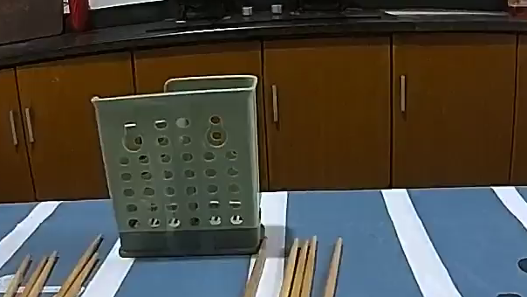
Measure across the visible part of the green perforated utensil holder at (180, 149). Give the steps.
Actual size: about 13.0 cm
Edge pixels: (105, 169), (257, 164)
Size in the image = sqrt((257 - 105)^2 + (169 - 164)^2) = 152 px
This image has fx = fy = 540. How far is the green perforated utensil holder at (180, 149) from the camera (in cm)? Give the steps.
Depth = focal length * actual size / size in the image = 540 * 13.0 / 152 = 46.2 cm
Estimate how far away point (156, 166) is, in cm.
43.4
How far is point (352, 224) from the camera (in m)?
0.518
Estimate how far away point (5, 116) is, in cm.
150.3
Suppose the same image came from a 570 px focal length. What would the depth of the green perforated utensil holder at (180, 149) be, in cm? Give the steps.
Depth = focal length * actual size / size in the image = 570 * 13.0 / 152 = 48.8 cm
